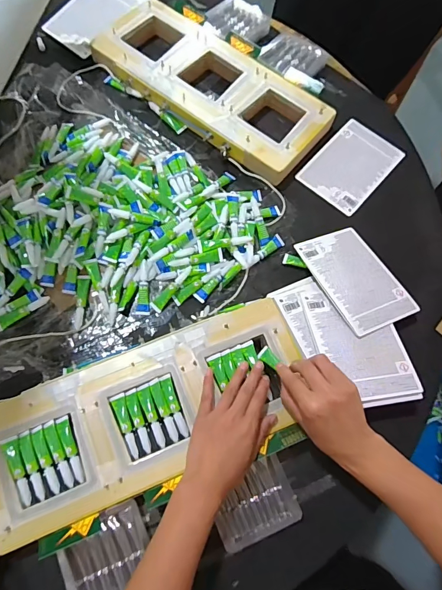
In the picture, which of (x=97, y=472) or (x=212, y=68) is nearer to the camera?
(x=97, y=472)

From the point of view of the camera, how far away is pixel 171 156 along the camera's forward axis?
651 mm

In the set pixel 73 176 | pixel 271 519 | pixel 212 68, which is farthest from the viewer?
pixel 212 68

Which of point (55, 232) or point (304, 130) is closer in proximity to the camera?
point (55, 232)

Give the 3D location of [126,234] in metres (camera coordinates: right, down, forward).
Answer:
(-0.140, -0.088, 0.572)

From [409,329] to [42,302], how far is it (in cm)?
53.1

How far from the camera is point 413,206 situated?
0.664 metres

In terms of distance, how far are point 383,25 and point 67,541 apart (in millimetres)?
1091

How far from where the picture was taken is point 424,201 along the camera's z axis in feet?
2.183

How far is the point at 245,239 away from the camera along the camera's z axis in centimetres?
59.1

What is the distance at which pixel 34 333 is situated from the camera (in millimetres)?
545

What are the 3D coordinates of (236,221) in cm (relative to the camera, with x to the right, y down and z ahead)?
(2.3, -11.4, 60.9)

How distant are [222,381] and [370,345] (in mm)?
209

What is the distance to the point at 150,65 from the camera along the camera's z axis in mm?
693

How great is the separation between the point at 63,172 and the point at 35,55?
0.294m

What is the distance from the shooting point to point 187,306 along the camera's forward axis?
0.576m

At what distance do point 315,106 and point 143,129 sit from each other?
0.297 metres

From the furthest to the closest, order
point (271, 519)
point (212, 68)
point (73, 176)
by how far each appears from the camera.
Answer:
point (212, 68), point (73, 176), point (271, 519)

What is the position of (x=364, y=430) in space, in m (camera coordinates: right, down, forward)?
(0.160, 0.152, 0.431)

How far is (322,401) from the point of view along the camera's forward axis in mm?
409

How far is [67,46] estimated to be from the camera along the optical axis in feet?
2.399

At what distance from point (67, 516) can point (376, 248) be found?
570mm

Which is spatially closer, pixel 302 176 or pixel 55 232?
pixel 55 232
